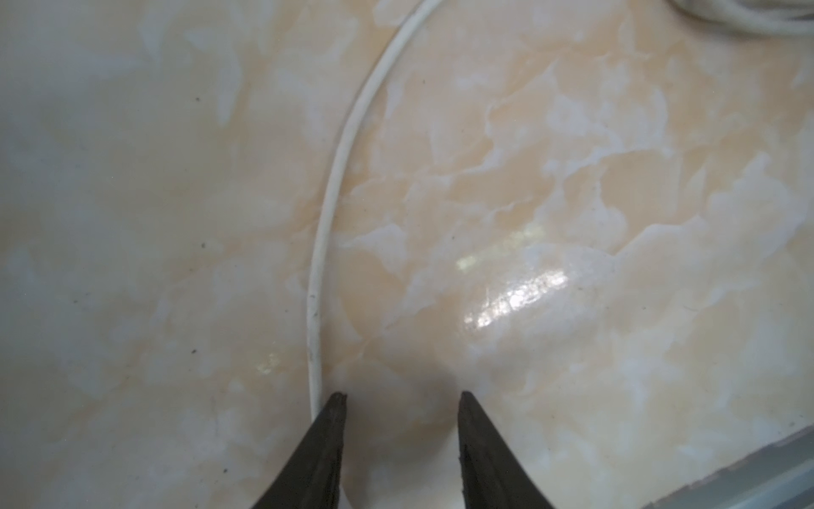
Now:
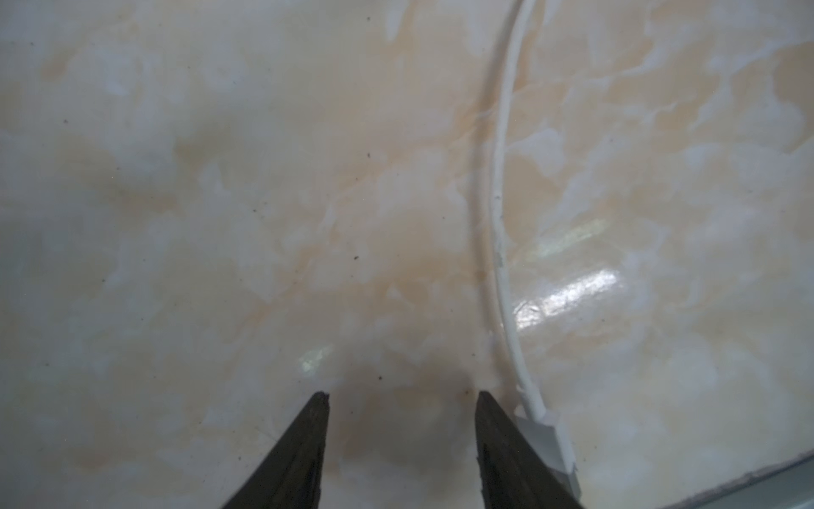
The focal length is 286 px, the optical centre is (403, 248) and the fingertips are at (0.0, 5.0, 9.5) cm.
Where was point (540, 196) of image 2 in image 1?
[385, 290]
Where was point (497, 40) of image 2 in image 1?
[337, 132]
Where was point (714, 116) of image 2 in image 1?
[548, 217]
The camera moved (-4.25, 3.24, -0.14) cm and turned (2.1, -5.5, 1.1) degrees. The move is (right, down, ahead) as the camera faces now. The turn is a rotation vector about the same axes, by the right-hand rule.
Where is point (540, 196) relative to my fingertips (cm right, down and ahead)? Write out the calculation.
Match in image 1: (385, 290)
Lens distortion: small
Without the rotation = (385, 290) rotated by (-2.1, 5.5, -1.1) degrees = (413, 301)
Disparity in x = 413 - 540 = -127 px
Pixels from centre = 413 - 403 = 10 px
Depth = (focal length · move right - pixels from centre · move ahead) / disparity = (286 · (-4.25) - 10 · (-0.14)) / (-127) = (-1215.5 - (-1.4)) / (-127) = -1214.1 / (-127) = 9.6 cm
Right of the camera = (x - centre x) · depth / focal length = (540 - 403) · 9.6 / 286 = 4.6 cm
Down from the camera = (y - centre y) · depth / focal length = (196 - 248) · 9.6 / 286 = -1.7 cm
Offset = (right, down, depth) - fingertips = (4.6, -1.7, 9.6) - (0.0, 5.0, 9.5) = (4.6, -6.7, 0.1) cm
If I closed now, would that point be between the fingertips? no
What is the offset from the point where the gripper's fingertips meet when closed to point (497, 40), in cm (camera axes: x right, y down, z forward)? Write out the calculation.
Match in image 1: (337, 132)
Lens distortion: small
Without the rotation = (337, 132) rotated by (-2.1, 5.5, -1.1) degrees = (364, 147)
Disparity in x = 364 - 497 = -133 px
Pixels from centre = 364 - 403 = -39 px
Depth = (focal length · move right - pixels from centre · move ahead) / disparity = (286 · (-4.25) - (-39) · (-0.14)) / (-133) = (-1215.5 - 5.46) / (-133) = -1220.96 / (-133) = 9.2 cm
Right of the camera ≈ 3.1 cm
Down from the camera ≈ -6.3 cm
Offset = (right, down, depth) - fingertips = (3.1, -6.3, 9.2) - (0.0, 5.0, 9.5) = (3.1, -11.3, -0.3) cm
If I closed now, would that point be between the fingertips? no
